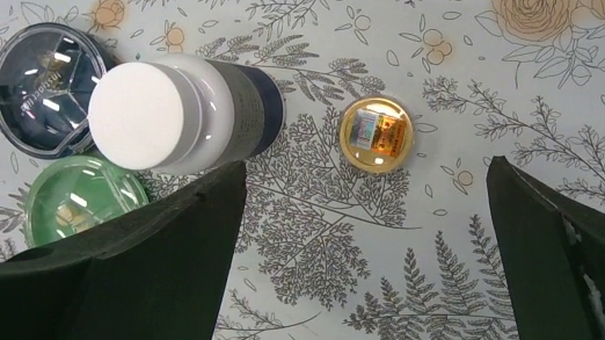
Moving forward 7 centimetres along where it's aimed, does the hand stay short of the dark lid at (52, 64)?
Yes.
whats the distance gripper tips -> the green lid at (81, 192)
[cm]
19.1 centimetres.
Left or right: which way must the jaws travel to line up with the bottle at (179, 114)?
Left.
Is the target, the dark lid at (52, 64), left or right of where the fingers are?
Left.
How much more must the gripper move forward for its fingers to be level with the bottle at (179, 114) in cm?
2.0 centimetres.
